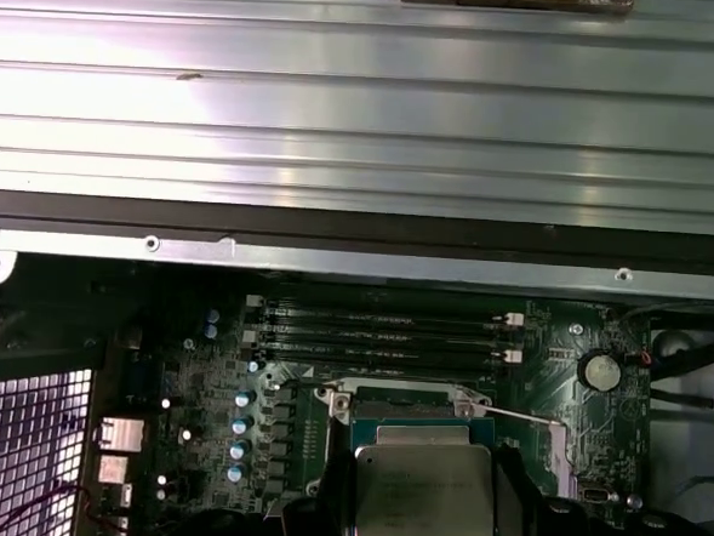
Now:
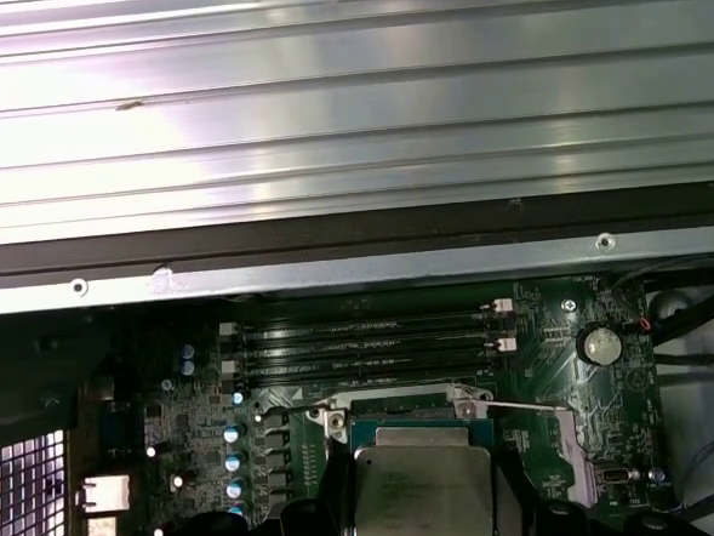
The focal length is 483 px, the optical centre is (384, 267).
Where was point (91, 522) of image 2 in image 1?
[104, 458]
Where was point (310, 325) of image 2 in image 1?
[330, 310]
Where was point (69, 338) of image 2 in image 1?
[115, 287]
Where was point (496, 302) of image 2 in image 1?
[508, 315]
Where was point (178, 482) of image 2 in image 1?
[187, 435]
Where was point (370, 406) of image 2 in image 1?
[374, 395]
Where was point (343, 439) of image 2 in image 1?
[345, 421]
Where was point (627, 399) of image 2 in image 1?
[618, 426]
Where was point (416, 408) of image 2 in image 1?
[418, 402]
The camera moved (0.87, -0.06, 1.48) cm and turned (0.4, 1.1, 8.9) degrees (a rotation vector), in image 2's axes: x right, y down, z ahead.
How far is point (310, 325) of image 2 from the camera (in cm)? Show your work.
In image 1: (330, 310)
Lens distortion: small
Without the rotation = (330, 310) rotated by (-0.4, -1.1, -8.9) degrees = (328, 322)
Disparity in x = 328 − 310 = 18 px
Pixels from centre = 328 − 384 = -56 px
Depth = (focal length × move right − pixels from centre × move ahead) / disparity = (483 × 0.87 − (-56) × 1.48) / 18 = (420.21 − (-82.88)) / 18 = 503.09 / 18 = 27.9 cm
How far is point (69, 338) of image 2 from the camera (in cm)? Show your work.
In image 1: (115, 287)
Lens distortion: small
Without the rotation = (115, 287) rotated by (-0.4, -1.1, -8.9) degrees = (109, 333)
Disparity in x = 109 − 69 = 40 px
Pixels from centre = 109 − 384 = -275 px
Depth = (focal length × move right − pixels from centre × move ahead) / disparity = (483 × 0.87 − (-275) × 1.48) / 40 = (420.21 − (-407)) / 40 = 827.21 / 40 = 20.7 cm
